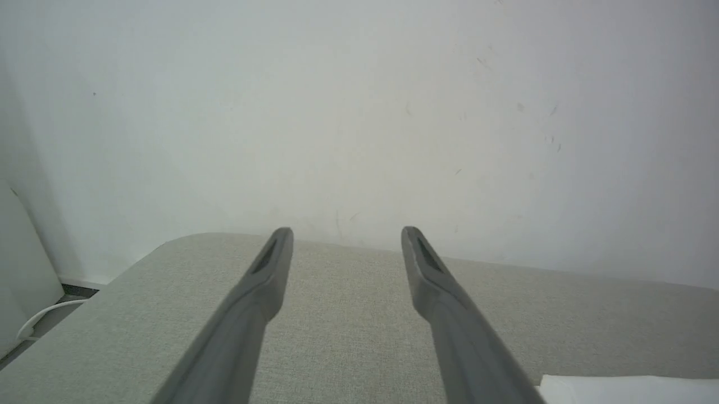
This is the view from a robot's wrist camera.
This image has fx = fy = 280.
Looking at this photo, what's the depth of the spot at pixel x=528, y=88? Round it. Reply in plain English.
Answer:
Depth: 0.48 metres.
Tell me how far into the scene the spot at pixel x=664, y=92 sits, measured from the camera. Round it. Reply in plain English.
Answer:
The spot at pixel x=664, y=92 sits about 0.46 metres away.
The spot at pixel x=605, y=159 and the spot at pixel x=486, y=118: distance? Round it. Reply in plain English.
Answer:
0.26 metres or so.
